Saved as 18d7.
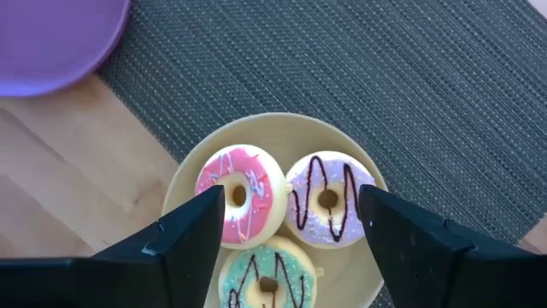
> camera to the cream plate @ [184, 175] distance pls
24.3 cm
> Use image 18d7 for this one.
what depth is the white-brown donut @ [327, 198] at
23.6 cm
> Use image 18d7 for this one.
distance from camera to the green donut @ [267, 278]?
22.9 cm
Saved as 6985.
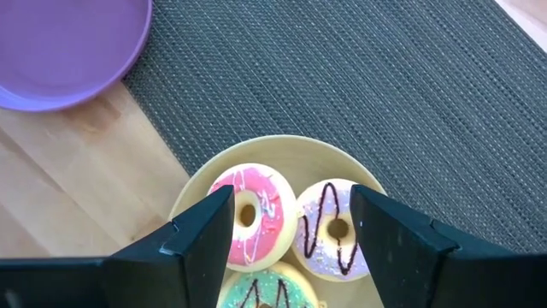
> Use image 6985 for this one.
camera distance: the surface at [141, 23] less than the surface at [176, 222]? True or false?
False
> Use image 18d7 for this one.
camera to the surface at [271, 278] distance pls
22.9 cm
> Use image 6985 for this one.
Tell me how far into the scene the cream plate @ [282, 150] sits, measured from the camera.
24.5 cm
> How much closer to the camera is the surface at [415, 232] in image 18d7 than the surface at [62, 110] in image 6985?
19.5 cm
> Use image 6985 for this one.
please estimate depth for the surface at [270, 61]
27.1 cm
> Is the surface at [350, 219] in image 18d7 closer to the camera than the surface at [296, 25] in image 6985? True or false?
True
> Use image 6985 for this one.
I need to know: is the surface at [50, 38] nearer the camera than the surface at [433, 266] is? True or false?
False
